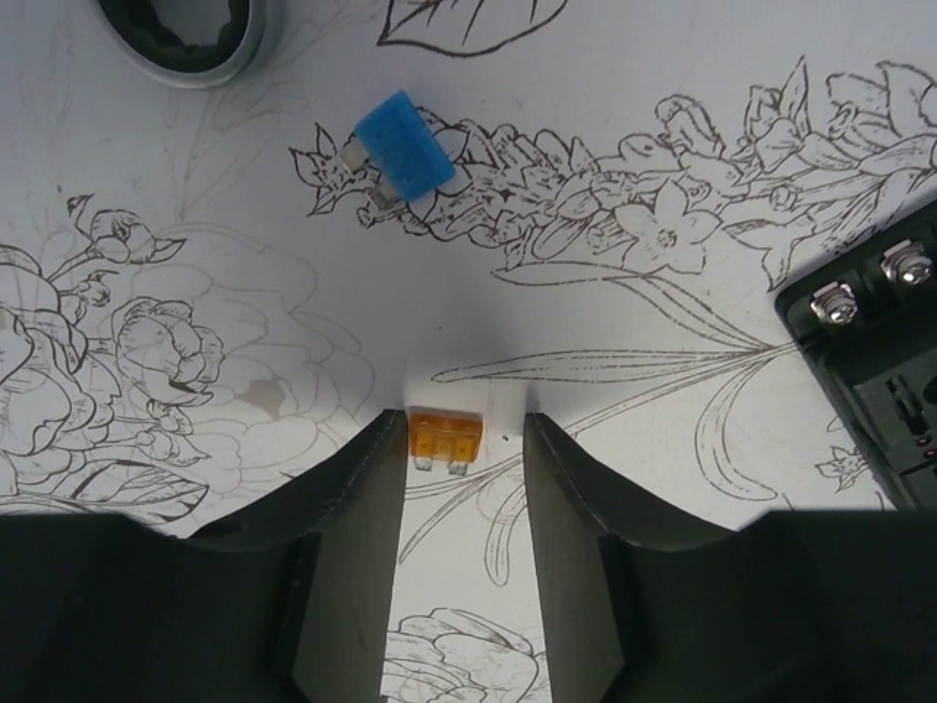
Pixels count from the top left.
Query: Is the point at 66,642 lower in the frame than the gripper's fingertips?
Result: yes
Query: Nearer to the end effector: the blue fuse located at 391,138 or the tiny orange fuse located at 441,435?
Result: the tiny orange fuse
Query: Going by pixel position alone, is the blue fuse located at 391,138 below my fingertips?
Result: no
